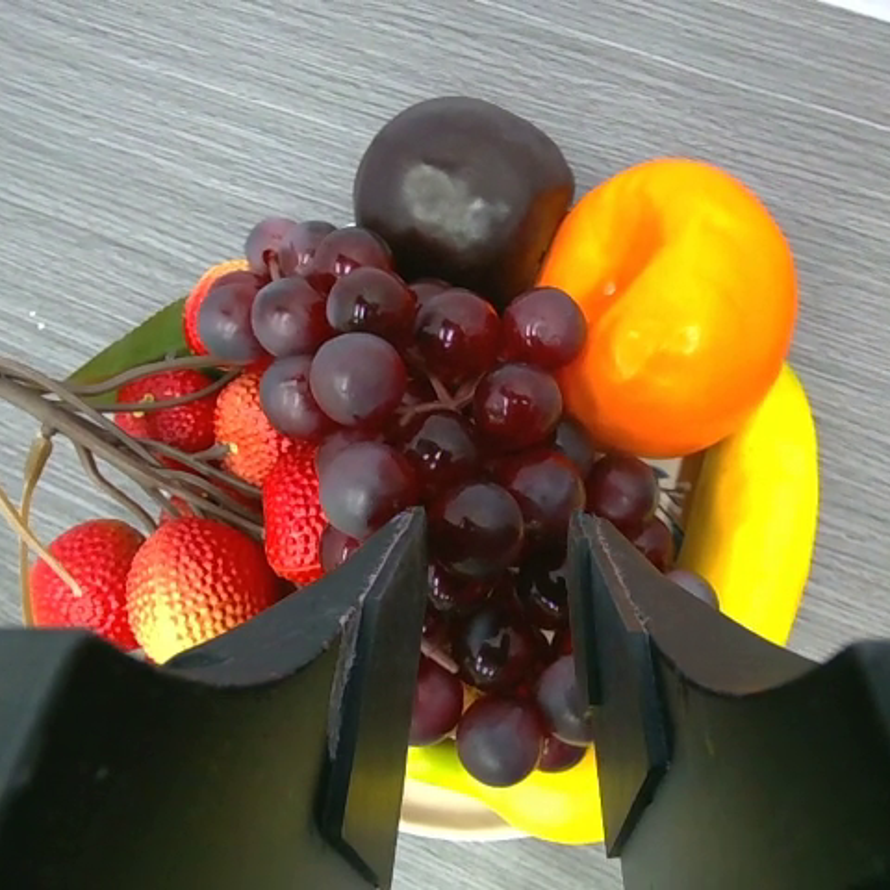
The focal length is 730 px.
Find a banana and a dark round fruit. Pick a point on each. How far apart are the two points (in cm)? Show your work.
Banana: pixel (762, 521), depth ~ 19.9 cm
Dark round fruit: pixel (460, 177), depth ~ 19.7 cm
Offset in the image plane ~ 12.5 cm
Depth offset = 19.9 - 19.7 = 0.2 cm
Total distance = sqrt(offset in the image plane**2 + depth offset**2) = sqrt(12.5**2 + 0.2**2) = 12.5 cm
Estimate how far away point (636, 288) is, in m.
0.176
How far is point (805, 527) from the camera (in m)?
0.201
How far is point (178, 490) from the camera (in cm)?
19.0
